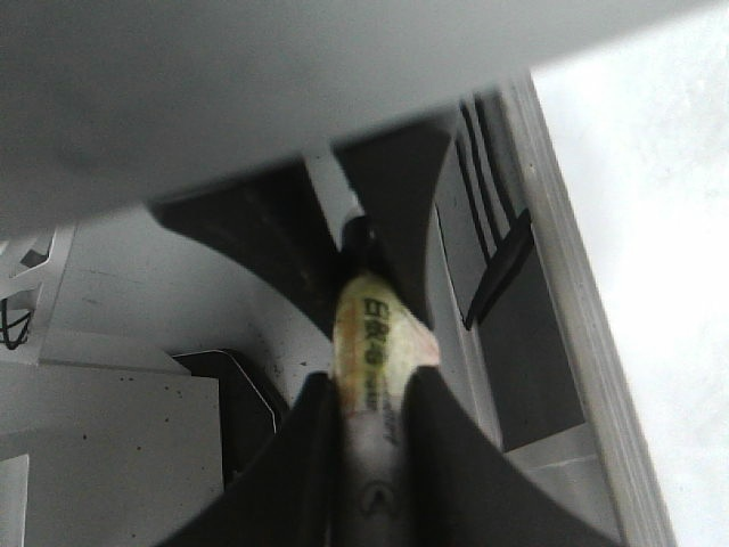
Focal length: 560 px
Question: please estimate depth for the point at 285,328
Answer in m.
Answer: 1.107

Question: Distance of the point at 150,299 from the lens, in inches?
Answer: 44.8

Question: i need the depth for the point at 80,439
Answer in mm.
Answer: 570

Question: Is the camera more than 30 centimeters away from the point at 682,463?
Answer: no

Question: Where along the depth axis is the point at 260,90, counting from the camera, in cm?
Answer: 6.7

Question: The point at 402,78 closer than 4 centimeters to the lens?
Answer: no

